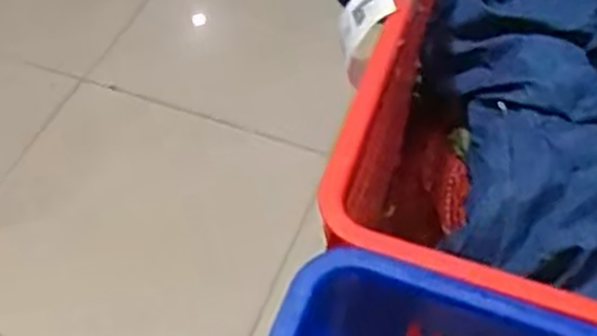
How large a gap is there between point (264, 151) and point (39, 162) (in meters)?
0.54

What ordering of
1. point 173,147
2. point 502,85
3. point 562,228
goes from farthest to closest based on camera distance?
point 173,147
point 502,85
point 562,228

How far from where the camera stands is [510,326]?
0.44 m

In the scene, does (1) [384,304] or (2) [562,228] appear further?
(2) [562,228]

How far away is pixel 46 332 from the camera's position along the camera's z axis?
6.398 feet

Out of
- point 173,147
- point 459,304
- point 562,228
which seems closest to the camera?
point 459,304

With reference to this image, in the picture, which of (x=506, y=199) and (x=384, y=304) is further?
(x=506, y=199)

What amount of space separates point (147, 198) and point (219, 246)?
0.21m

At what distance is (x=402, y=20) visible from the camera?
0.59 m

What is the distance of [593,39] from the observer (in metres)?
0.68

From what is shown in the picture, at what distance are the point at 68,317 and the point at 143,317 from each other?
180 mm

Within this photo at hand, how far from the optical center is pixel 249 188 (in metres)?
1.93

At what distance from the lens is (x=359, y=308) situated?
1.581 feet

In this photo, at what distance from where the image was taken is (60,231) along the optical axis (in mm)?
1906

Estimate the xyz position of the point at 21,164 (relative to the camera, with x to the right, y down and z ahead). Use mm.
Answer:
(-671, -11, 1917)

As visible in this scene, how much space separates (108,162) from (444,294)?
5.124ft

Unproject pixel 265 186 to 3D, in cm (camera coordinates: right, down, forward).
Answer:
(-7.9, 4.4, 193.2)

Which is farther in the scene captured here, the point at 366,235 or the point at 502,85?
the point at 502,85

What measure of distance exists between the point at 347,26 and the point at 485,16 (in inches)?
7.12

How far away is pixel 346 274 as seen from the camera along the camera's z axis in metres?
0.45

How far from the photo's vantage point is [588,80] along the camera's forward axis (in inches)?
26.85

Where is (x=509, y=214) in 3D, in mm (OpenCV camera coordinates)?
(167, 36, 616)

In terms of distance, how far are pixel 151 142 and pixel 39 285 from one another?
1.419ft
